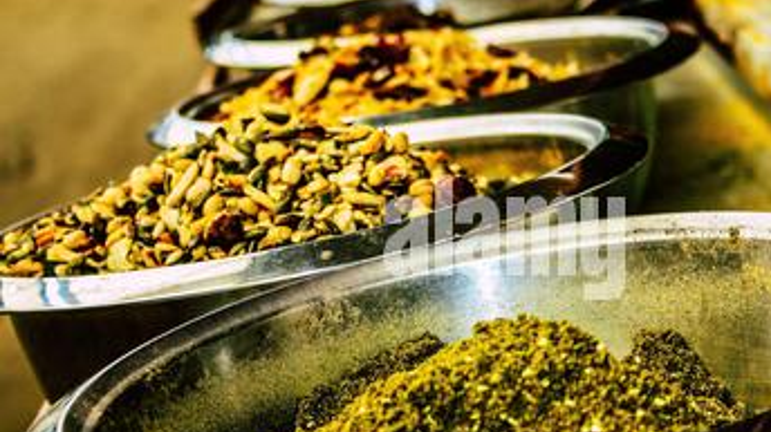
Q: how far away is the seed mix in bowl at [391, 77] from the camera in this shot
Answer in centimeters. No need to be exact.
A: 114 cm
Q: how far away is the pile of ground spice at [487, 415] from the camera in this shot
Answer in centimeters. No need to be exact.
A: 76 cm
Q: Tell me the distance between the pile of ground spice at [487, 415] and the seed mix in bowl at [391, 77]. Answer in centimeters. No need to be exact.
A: 43 cm
